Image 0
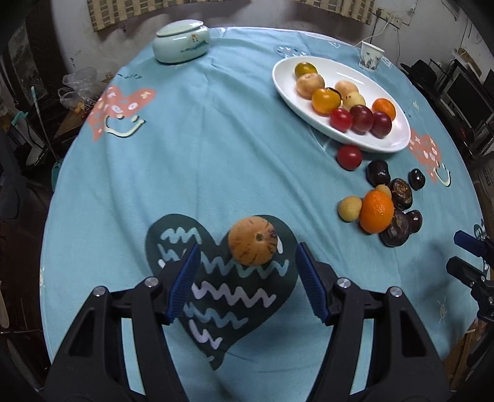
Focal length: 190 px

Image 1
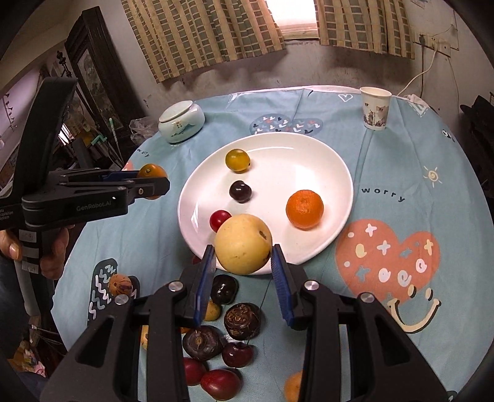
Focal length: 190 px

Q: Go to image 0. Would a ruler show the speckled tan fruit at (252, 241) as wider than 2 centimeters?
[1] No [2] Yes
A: [2] Yes
